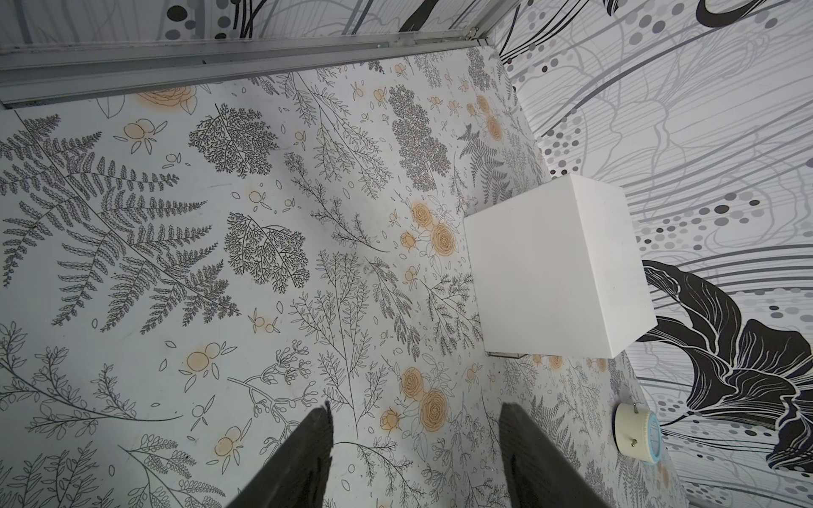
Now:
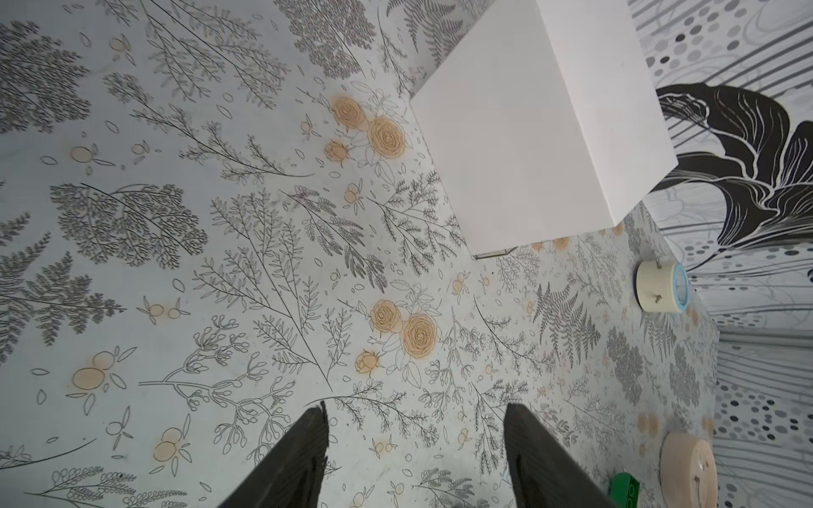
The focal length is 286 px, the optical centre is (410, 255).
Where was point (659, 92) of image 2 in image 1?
[643, 263]
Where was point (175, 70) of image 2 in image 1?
[326, 159]
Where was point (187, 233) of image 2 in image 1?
[298, 270]
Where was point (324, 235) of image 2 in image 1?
[385, 299]
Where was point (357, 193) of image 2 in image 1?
[414, 274]
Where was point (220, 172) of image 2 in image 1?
[332, 232]
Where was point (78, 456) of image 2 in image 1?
[166, 426]
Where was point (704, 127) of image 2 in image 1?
[676, 300]
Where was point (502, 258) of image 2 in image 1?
[508, 362]
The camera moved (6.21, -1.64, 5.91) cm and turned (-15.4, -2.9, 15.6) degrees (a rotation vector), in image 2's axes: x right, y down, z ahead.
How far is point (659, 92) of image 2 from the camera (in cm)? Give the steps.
Match in image 1: (643, 263)
Lens distortion: small, but non-square pixels can throw off triangulation
Depth by eye: about 46.1 cm
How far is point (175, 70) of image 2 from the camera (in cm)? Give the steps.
Match in image 1: (326, 159)
Lens distortion: small, but non-square pixels can throw off triangulation
Depth by eye: about 19.8 cm
